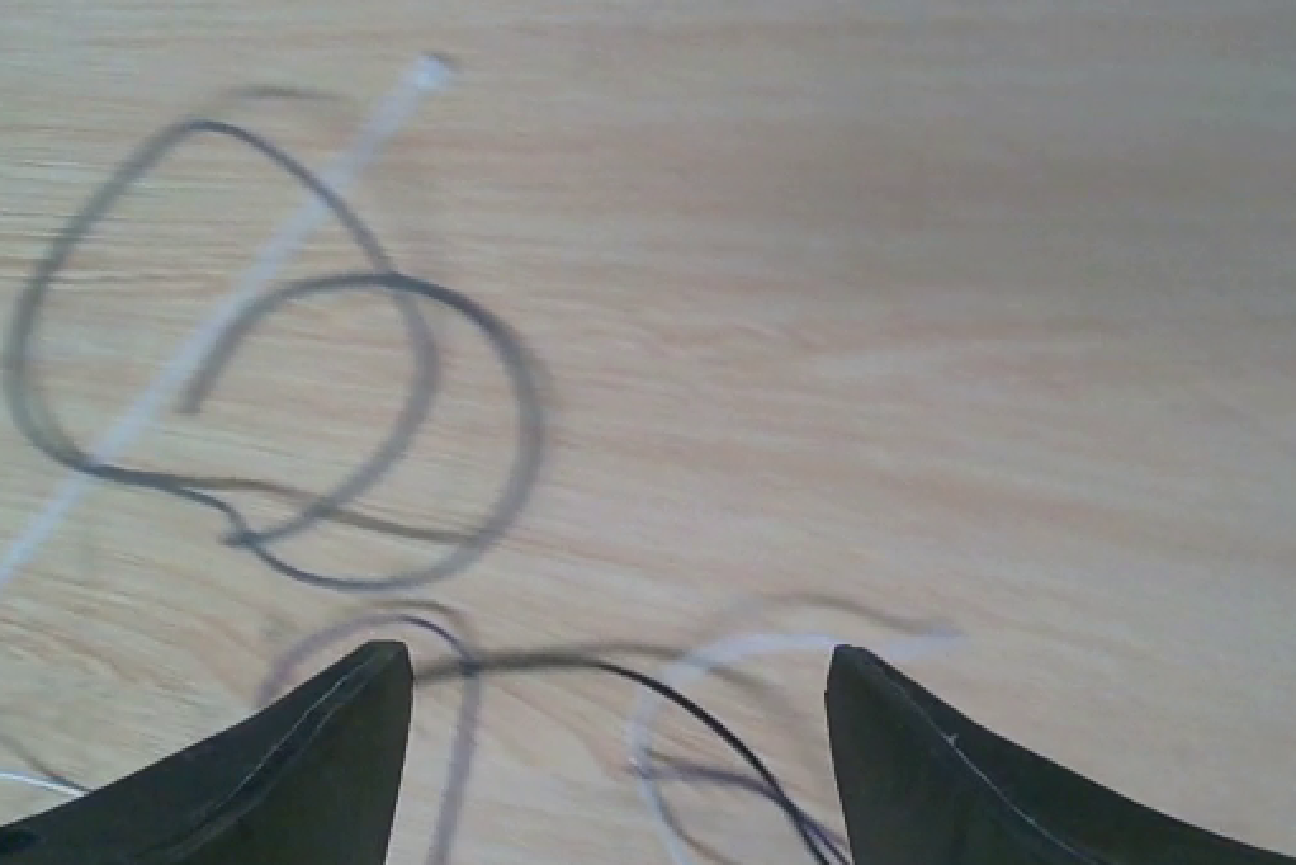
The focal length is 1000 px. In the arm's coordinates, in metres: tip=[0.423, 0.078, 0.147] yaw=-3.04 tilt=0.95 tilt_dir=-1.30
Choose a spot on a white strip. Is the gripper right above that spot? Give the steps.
White strip: pixel (429, 74)
Going straight down, the gripper lands at: (740, 638)
Gap right in the picture: about -0.090 m
Gap up in the picture: about 0.168 m
Picture right, in the arm's axes = (cos(yaw), sin(yaw)) = (cos(-3.04), sin(-3.04)) = (-0.995, -0.101)
Picture up, in the arm's axes = (-sin(yaw), cos(yaw)) = (0.101, -0.995)
Move = gap right * picture right + gap up * picture up = -0.090 * (-0.995, -0.101) + 0.168 * (0.101, -0.995) = (0.107, -0.158) m
Target = tip + move = (0.423, 0.078) + (0.107, -0.158) = (0.530, -0.080) m
Length of the move = sqrt(0.107^2 + (-0.158)^2) = 0.191 m
Lined up (within 0.02 m)? 0.191 >= 0.02, so no
